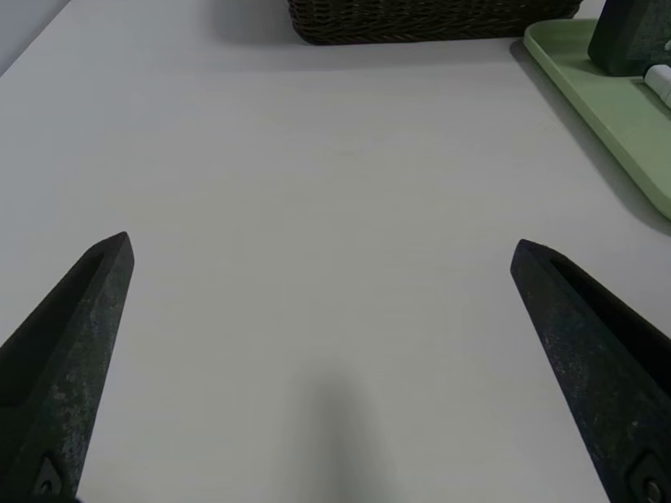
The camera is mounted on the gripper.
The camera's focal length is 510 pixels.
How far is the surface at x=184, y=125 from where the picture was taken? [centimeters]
34.9 cm
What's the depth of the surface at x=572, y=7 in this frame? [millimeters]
439 mm
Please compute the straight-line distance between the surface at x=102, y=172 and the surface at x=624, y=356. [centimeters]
30.2 cm
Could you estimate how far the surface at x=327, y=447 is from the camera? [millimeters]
187 mm
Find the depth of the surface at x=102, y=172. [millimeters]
310 mm
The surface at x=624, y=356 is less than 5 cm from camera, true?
Nope
